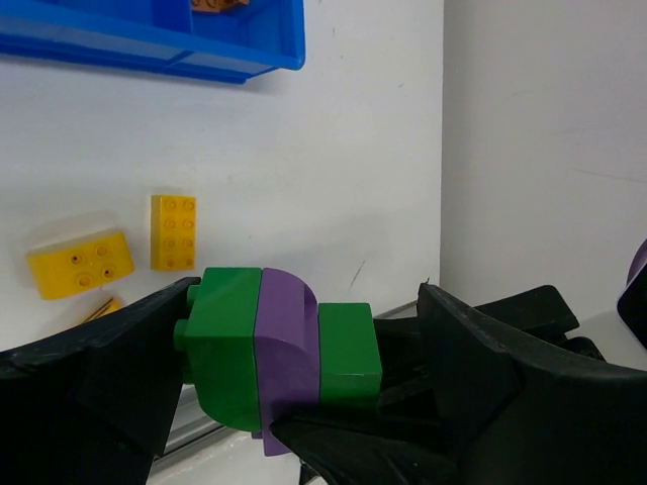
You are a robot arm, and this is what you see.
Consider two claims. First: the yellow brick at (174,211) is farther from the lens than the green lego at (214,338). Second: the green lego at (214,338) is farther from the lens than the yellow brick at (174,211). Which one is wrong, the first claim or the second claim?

The second claim

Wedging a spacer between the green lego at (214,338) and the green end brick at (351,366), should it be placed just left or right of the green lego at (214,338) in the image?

Right

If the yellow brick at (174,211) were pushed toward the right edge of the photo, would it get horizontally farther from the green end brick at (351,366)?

No

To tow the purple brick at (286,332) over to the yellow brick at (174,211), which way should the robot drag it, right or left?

Left

